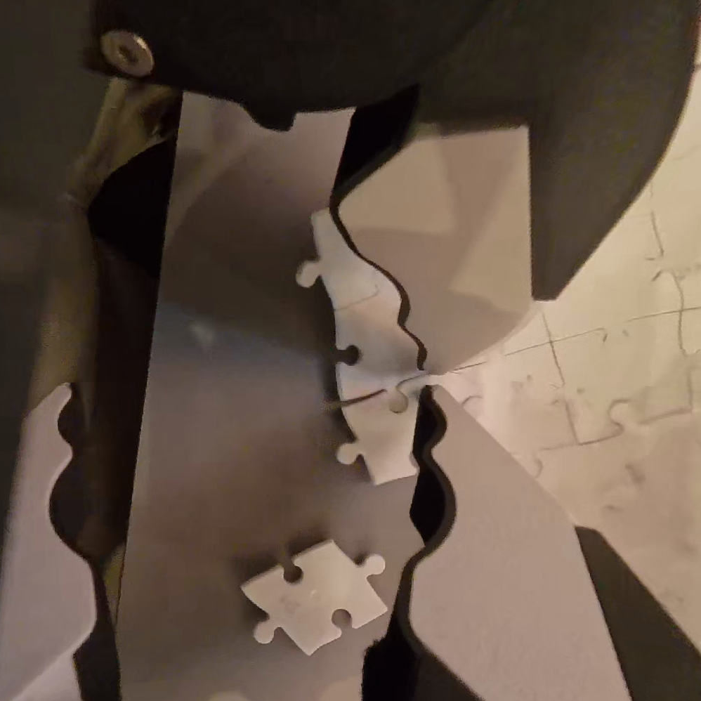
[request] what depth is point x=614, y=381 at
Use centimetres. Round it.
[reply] 17 centimetres
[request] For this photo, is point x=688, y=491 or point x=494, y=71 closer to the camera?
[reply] point x=494, y=71
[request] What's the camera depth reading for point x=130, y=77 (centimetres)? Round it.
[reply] 7 centimetres
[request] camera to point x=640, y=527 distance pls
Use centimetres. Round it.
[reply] 17 centimetres
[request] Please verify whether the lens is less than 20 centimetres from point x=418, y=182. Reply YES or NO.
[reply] YES
